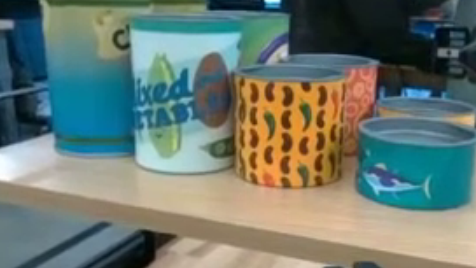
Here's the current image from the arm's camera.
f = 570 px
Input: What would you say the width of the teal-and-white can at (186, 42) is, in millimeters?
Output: 52
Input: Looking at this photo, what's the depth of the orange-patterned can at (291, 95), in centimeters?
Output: 29.0
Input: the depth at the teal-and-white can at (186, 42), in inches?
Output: 11.7
